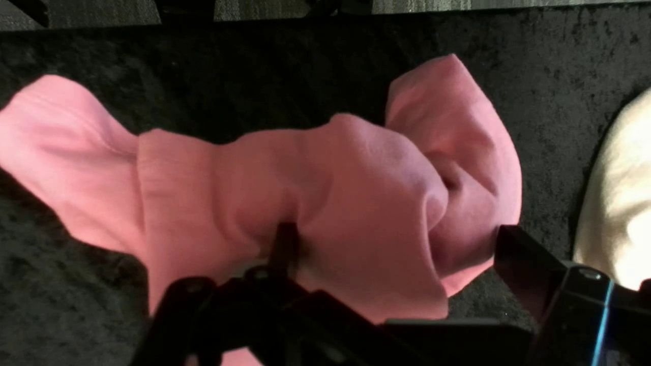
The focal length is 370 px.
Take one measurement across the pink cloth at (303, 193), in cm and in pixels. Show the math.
Physical size ≈ 19.1 cm
Opposite edges: (51, 206), (521, 183)
Size in the image = sqrt((521 - 51)^2 + (206 - 183)^2) = 471 px
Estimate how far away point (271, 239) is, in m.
0.147
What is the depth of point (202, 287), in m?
0.106
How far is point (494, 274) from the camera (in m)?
0.253
